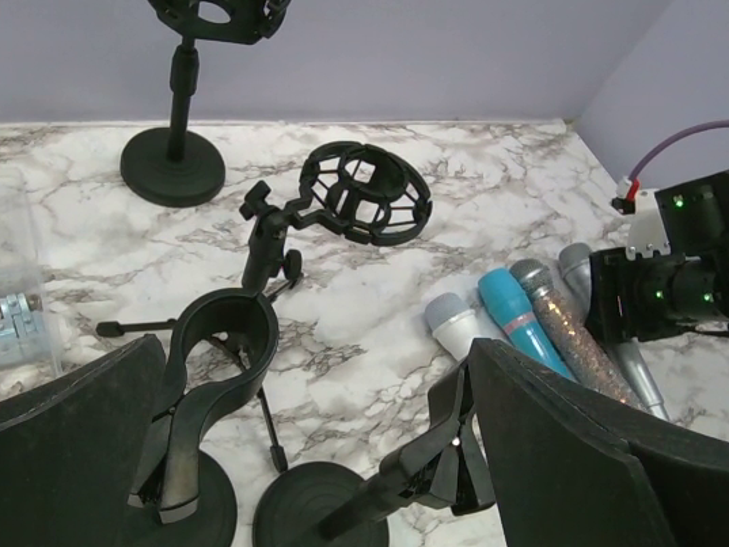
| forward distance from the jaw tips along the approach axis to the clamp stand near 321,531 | 0.03 meters. |
